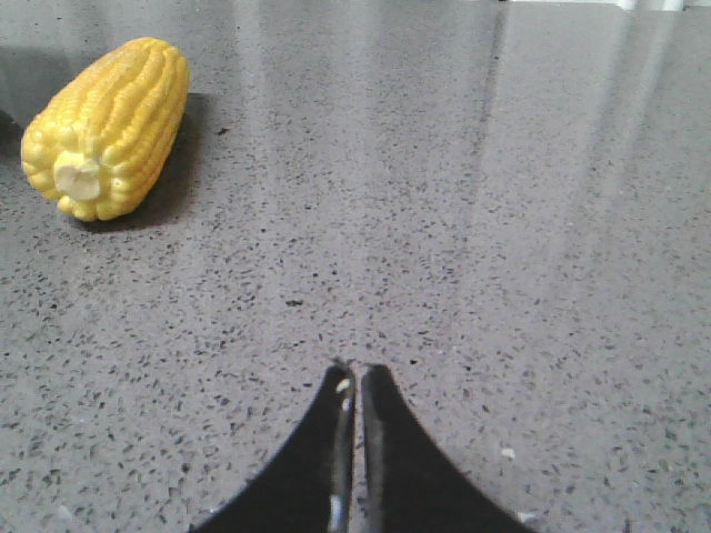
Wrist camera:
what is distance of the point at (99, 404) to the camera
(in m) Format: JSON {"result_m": 0.163}
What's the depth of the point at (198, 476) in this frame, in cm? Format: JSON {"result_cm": 14.5}
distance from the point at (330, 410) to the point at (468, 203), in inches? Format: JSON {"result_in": 7.3}
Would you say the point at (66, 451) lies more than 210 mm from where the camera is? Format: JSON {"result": false}
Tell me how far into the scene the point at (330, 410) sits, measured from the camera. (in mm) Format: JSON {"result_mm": 92}
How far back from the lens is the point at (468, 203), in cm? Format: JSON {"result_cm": 26.2}
